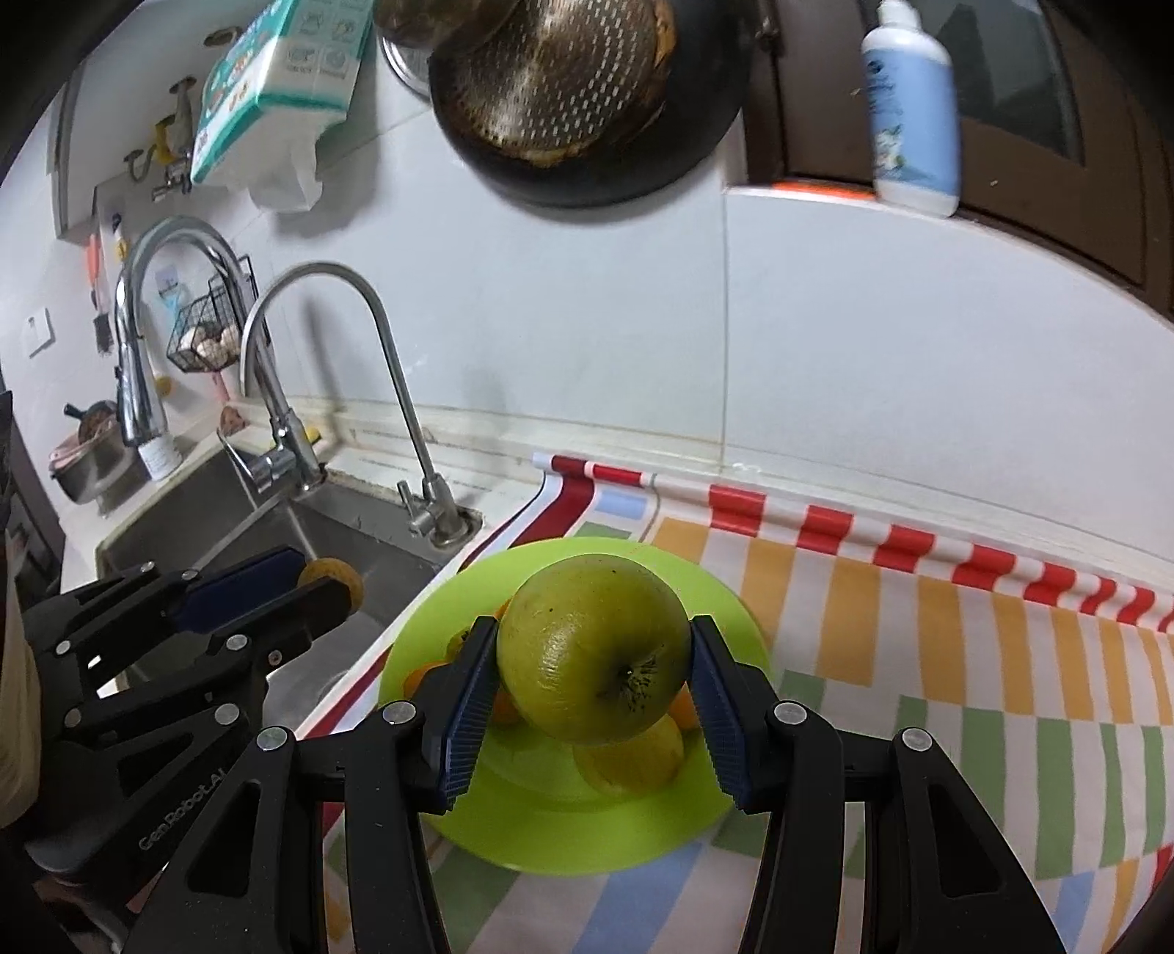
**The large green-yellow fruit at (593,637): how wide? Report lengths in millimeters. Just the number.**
46

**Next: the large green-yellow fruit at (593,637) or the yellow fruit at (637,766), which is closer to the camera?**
large green-yellow fruit

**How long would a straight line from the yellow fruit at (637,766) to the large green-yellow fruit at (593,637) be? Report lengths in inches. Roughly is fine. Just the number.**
4

